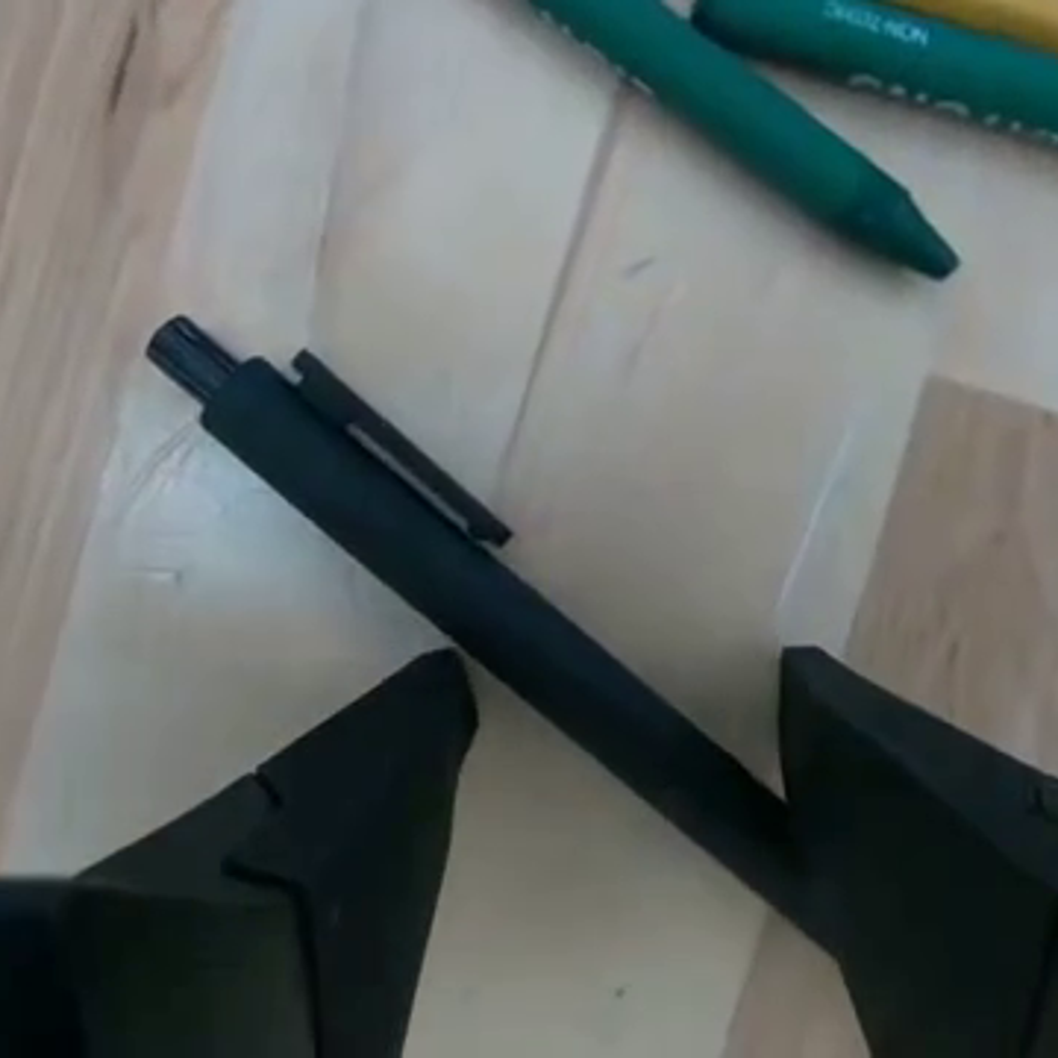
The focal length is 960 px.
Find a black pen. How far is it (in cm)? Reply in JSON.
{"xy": [439, 559], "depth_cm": 8.8}
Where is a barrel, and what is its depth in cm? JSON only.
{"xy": [718, 794], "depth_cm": 9.2}
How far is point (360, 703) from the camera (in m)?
0.079
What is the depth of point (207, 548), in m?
0.089
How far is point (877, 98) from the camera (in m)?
0.084
